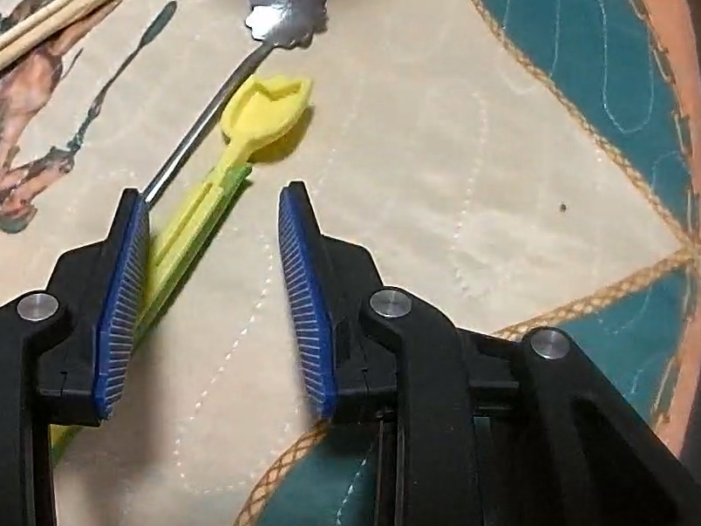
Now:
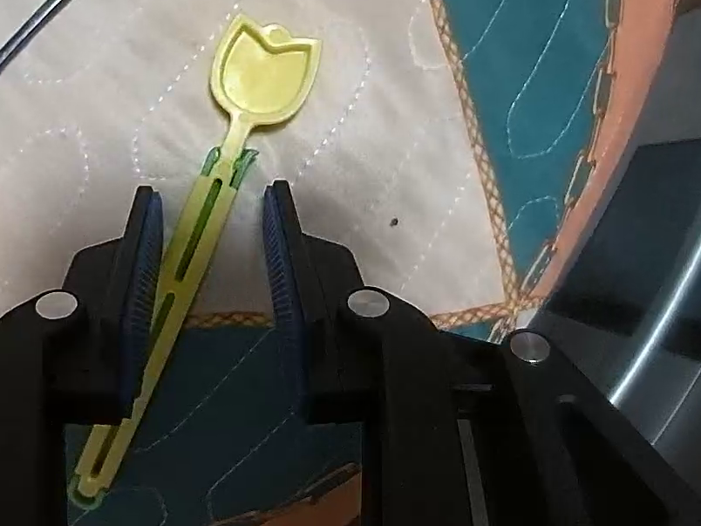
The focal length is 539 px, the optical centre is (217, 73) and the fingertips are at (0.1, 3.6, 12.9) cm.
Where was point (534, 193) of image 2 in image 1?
[656, 153]
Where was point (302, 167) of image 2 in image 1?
[468, 190]
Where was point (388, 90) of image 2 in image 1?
[505, 116]
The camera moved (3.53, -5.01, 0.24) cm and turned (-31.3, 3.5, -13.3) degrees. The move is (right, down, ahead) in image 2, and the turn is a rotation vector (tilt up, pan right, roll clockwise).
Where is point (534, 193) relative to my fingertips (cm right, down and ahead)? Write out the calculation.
Same point in image 1: (656, 153)
Lens distortion: too large to triangulate
Depth by eye ≈ 12.9 cm
Right of the camera ≈ 8.9 cm
Down from the camera ≈ 3.4 cm
From the fingertips = (right, down, depth) − fingertips = (8.9, 3.4, 12.9) − (0.1, 3.6, 12.9) = (8.8, -0.2, 0.0) cm
Is that point where the fingertips would close? no
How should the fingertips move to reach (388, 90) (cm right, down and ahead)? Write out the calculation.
Same point in image 1: (505, 116)
Lens distortion: significant, but it mostly cancels in the depth
Without the rotation = (505, 116) rotated by (31.3, -3.5, 13.3) degrees = (501, -122)
Parallax in y = -122 − 90 = -212 px
Pixels from centre = -122 − 73 = -195 px
Depth = (focal length × move down − pixels from centre × move ahead) / parallax = (539 × (-5.01) − (-195) × 0.24) / (-212) = (-2700.39 − (-46.8)) / (-212) = -2653.59 / (-212) = 12.5 cm
Right of the camera = (x − centre x) × depth / focal length = (388 − 217) × 12.5 / 539 = 4.0 cm
Down from the camera = (y − centre y) × depth / focal length = (90 − 73) × 12.5 / 539 = 0.4 cm
From the fingertips = (right, down, depth) − fingertips = (4.0, 0.4, 12.5) − (0.1, 3.6, 12.9) = (3.9, -3.2, -0.4) cm
Is that point where the fingertips would close? no
